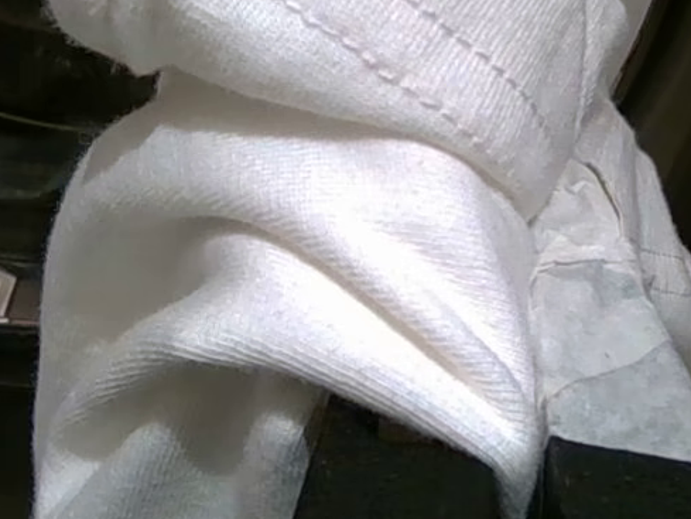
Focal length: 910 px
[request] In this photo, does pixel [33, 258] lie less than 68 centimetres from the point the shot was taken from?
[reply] Yes
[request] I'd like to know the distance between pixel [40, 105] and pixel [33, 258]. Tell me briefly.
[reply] Measured point to point, pixel [40, 105] and pixel [33, 258] are 10.0 centimetres apart.
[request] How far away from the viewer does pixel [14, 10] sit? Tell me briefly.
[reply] The z-distance from the camera to pixel [14, 10] is 33.6 centimetres.
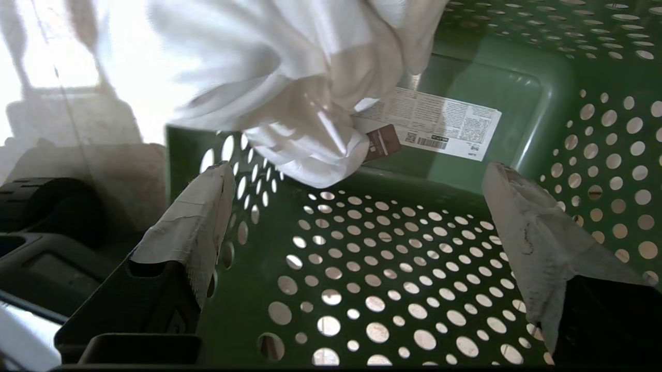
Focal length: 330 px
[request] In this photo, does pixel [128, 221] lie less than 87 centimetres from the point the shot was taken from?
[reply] Yes
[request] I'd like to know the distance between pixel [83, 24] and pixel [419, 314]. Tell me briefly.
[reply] Measured point to point, pixel [83, 24] and pixel [419, 314] are 48.7 centimetres apart.
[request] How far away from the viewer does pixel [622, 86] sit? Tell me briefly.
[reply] The z-distance from the camera to pixel [622, 86] is 31.0 centimetres.
